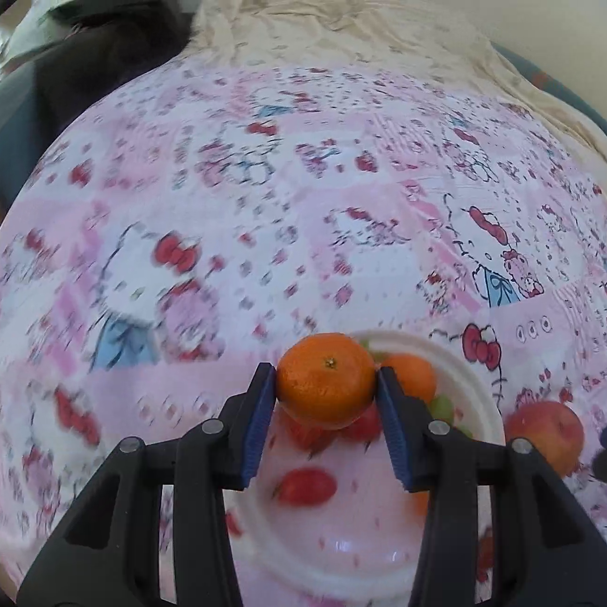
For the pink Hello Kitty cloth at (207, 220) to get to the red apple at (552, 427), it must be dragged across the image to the right.
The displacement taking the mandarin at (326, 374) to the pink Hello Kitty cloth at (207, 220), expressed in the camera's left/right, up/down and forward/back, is 10.4 centimetres left, 9.7 centimetres up and 12.6 centimetres forward.
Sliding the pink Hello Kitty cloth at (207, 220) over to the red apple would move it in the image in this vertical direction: down.
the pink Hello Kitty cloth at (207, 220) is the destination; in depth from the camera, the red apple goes farther
